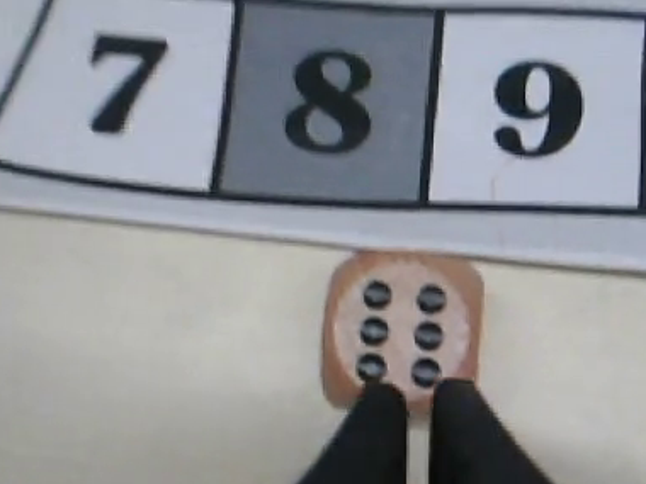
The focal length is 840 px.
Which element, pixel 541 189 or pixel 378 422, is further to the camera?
pixel 541 189

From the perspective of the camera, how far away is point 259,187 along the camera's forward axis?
0.615ft

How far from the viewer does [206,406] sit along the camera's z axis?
181 millimetres

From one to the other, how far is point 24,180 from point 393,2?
92 millimetres

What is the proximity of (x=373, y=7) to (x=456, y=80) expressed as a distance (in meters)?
0.026

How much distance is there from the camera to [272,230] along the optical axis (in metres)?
0.185

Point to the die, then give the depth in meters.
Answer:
(405, 328), 0.151 meters

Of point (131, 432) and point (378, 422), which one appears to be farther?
point (131, 432)

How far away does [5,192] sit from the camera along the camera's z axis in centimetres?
19.6

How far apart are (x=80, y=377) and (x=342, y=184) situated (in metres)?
0.070

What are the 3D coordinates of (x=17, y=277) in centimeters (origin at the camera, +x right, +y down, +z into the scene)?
(-6.7, 0.8, 19.3)

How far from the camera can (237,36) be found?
19.5cm

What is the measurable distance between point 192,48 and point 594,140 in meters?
0.093

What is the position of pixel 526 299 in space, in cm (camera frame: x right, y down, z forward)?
(4.3, 1.2, 17.6)

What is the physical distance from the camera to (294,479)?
0.175 m

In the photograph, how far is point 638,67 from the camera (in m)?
0.180

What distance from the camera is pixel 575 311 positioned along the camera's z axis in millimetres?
173

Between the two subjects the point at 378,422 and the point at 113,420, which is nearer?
the point at 378,422
